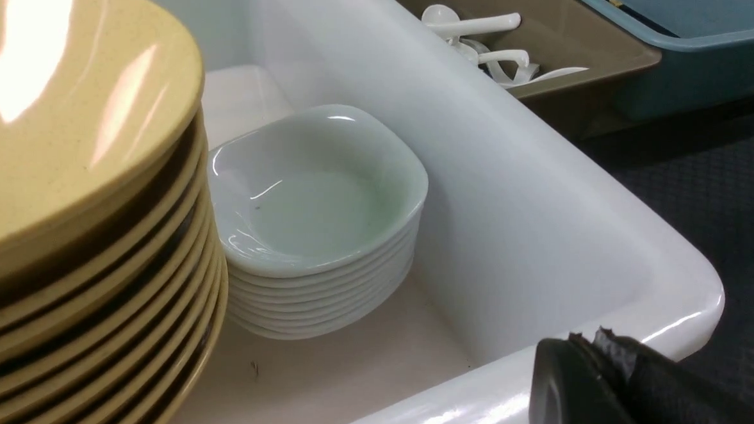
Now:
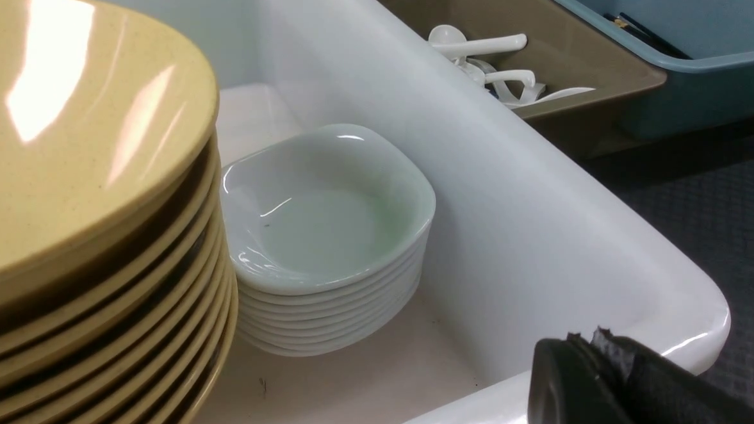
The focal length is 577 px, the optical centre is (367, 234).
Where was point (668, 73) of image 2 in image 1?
[663, 52]
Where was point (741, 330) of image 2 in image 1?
[733, 308]
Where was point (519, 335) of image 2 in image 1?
[513, 317]
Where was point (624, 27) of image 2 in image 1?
[620, 6]
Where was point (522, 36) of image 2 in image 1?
[516, 15]
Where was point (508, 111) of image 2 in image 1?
[504, 93]
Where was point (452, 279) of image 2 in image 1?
[445, 261]
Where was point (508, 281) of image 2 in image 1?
[501, 262]
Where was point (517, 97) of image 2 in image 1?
[510, 77]
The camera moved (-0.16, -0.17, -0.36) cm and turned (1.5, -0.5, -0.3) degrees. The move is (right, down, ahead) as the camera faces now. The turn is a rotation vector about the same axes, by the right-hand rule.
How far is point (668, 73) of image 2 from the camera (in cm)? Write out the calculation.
In image 1: (663, 52)
Lens distortion: small
With the camera's turn undone = (663, 52) rotated by (-1.5, 0.5, 0.3) degrees = (668, 69)
Parallax in y = 69 - 73 = -4 px, too small to triangulate
Estimated depth: about 45.5 cm
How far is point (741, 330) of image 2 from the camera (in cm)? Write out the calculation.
In image 1: (733, 308)
Lens distortion: small
With the camera's turn undone = (733, 308) rotated by (-1.5, 0.5, 0.3) degrees = (741, 326)
Parallax in y = 326 - 330 = -4 px, too small to triangulate
Estimated depth: about 38.8 cm
